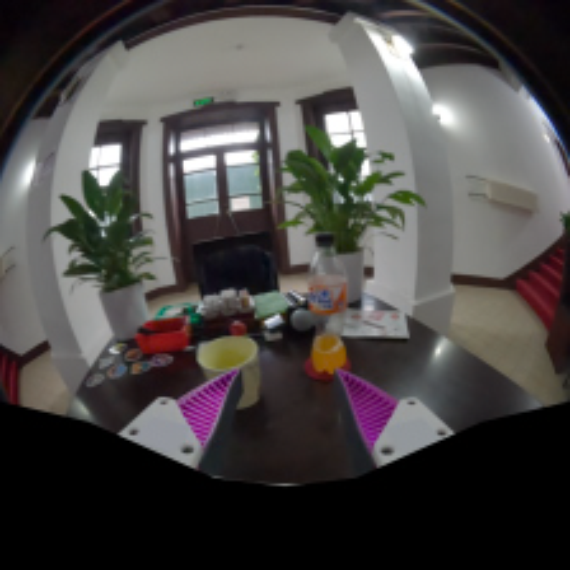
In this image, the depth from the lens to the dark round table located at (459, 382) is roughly 10.7 inches.
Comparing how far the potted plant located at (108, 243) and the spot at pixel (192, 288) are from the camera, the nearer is the potted plant located at (108, 243).
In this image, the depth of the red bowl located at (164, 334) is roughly 18.1 inches.
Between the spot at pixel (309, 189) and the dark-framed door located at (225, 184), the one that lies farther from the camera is the dark-framed door located at (225, 184).
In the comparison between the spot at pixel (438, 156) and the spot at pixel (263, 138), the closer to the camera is the spot at pixel (438, 156).
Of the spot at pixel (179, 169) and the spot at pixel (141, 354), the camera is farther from the spot at pixel (179, 169).
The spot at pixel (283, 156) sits 119.6 inches from the camera.
